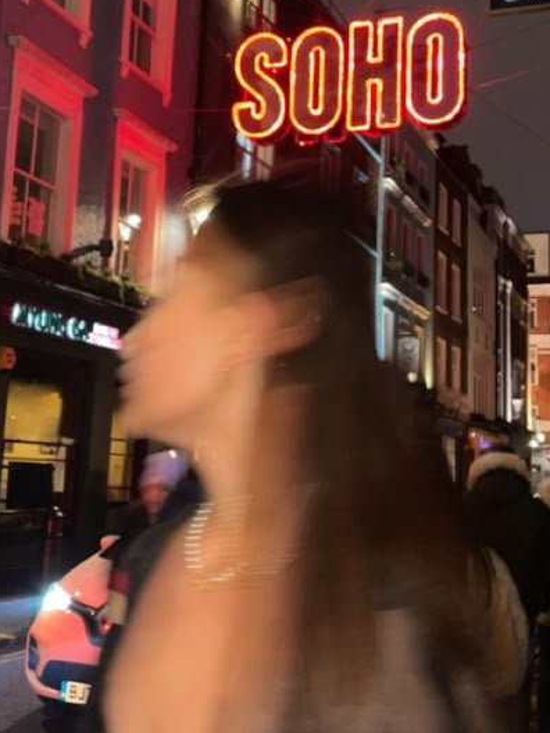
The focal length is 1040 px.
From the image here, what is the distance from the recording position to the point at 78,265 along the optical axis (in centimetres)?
1595

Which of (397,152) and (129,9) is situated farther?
(397,152)

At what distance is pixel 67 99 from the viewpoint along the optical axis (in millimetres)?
15995

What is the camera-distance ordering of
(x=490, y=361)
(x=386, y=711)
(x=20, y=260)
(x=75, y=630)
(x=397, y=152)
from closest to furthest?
(x=386, y=711), (x=75, y=630), (x=20, y=260), (x=397, y=152), (x=490, y=361)

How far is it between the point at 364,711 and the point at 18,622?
12.0 meters

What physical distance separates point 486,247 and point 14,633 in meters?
38.4

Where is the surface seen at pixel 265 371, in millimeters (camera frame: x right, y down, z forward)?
(-14, 6, 1604)

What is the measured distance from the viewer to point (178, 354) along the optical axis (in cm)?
164

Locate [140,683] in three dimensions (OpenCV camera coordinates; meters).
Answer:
(-0.20, 0.47, 1.59)

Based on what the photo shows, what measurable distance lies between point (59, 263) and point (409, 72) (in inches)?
254

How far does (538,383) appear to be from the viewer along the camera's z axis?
58.2 m

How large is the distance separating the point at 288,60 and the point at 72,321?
589 cm

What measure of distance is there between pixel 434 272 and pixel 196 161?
19463 millimetres

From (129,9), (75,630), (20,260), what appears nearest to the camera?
(75,630)

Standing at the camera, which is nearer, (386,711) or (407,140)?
(386,711)

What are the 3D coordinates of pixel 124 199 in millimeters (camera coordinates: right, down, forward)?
(-2676, -2969, 18154)

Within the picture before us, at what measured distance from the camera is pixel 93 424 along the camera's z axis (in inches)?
668

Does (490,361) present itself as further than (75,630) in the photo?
Yes

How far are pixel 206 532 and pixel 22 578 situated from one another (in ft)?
47.2

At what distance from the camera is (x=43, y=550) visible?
15868mm

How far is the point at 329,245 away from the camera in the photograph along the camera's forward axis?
1639mm

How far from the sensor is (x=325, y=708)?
1437 mm

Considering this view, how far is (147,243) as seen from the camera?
18579 mm
